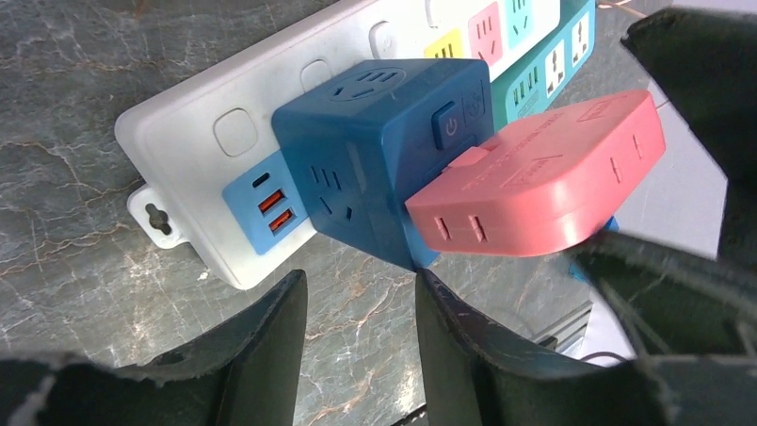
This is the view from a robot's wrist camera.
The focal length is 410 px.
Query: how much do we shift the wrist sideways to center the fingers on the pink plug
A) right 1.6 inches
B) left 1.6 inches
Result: A) right 1.6 inches
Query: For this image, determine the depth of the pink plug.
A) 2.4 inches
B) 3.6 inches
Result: B) 3.6 inches
